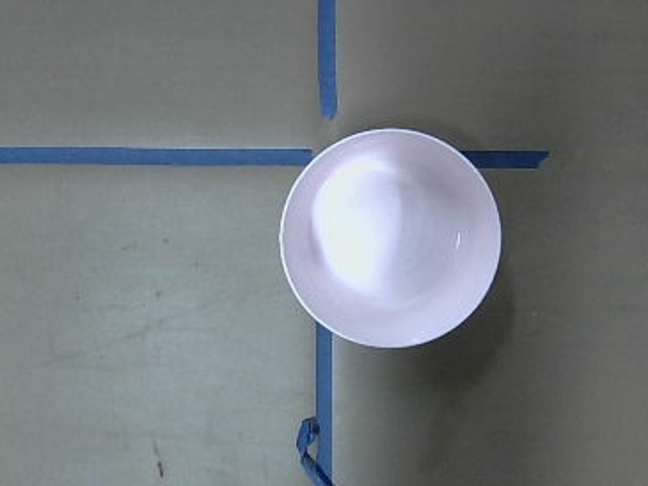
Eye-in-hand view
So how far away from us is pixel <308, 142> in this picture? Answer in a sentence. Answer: Measured from the camera, pixel <308, 142> is 479 mm away.
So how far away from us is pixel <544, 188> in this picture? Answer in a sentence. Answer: Measured from the camera, pixel <544, 188> is 474 mm away.
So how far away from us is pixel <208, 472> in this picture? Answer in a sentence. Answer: Measured from the camera, pixel <208, 472> is 512 mm away.
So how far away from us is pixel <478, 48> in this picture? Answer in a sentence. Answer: Measured from the camera, pixel <478, 48> is 465 mm away.
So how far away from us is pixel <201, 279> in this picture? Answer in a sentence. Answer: Measured from the camera, pixel <201, 279> is 494 mm away.
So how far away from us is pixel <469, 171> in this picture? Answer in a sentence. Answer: Measured from the camera, pixel <469, 171> is 434 mm away.
